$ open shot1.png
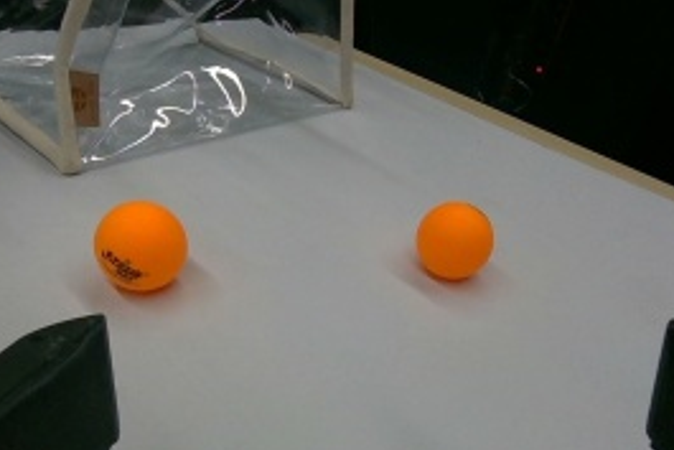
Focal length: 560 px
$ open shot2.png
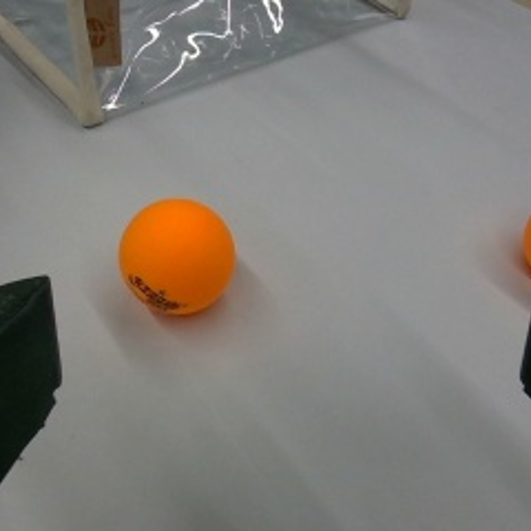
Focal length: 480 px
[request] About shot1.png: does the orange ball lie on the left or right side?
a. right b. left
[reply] b
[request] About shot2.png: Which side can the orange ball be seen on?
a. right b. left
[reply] b
